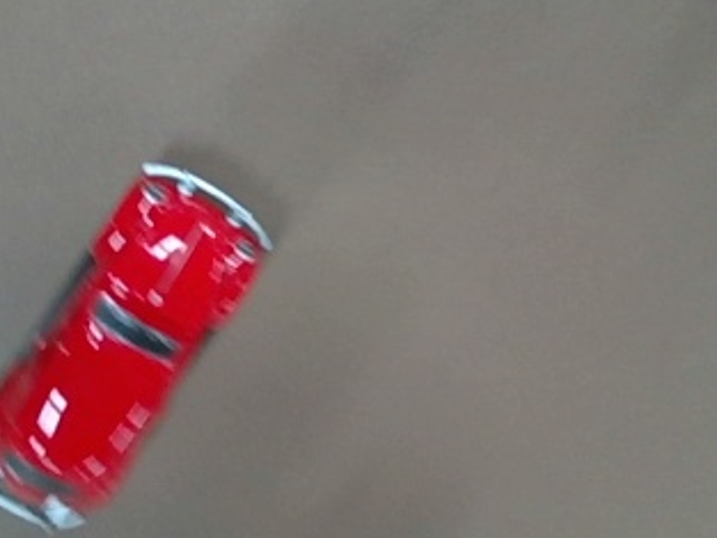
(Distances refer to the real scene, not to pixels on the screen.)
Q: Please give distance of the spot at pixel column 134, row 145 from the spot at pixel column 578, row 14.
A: It's about 5.4 inches.
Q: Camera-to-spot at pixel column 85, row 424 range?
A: Approximately 9.6 inches.
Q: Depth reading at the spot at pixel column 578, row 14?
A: Its depth is about 10.5 inches.
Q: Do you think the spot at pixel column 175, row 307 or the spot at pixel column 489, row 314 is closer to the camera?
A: That would be the spot at pixel column 175, row 307.
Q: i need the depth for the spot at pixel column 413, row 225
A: About 10.9 inches from the camera.
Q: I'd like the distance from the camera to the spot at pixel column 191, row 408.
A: Close to 10.9 inches.
